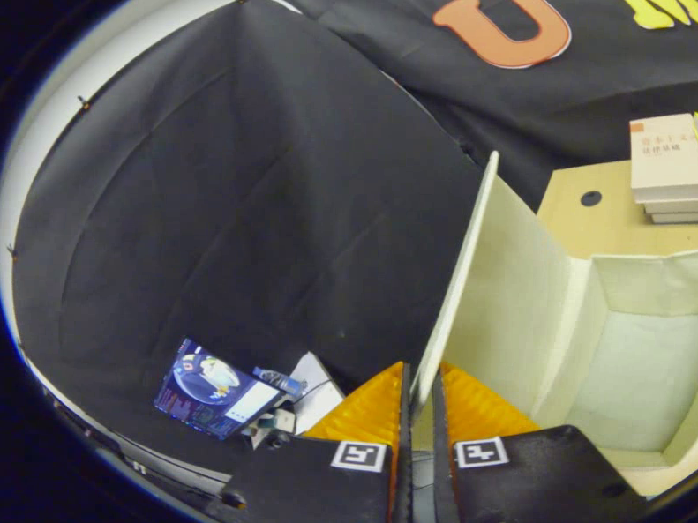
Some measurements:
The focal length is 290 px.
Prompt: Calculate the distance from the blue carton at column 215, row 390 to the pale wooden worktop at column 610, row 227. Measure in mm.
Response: I get 1089 millimeters.

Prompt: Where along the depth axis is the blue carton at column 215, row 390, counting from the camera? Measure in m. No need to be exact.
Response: Roughly 0.69 meters.

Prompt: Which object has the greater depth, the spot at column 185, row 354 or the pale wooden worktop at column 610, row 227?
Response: The farther one is the spot at column 185, row 354.

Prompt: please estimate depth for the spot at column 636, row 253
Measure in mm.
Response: 320 millimeters from the camera.

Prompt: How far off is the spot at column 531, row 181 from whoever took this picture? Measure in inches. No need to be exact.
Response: The depth is 32 inches.

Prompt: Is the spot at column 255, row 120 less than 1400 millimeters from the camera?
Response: yes

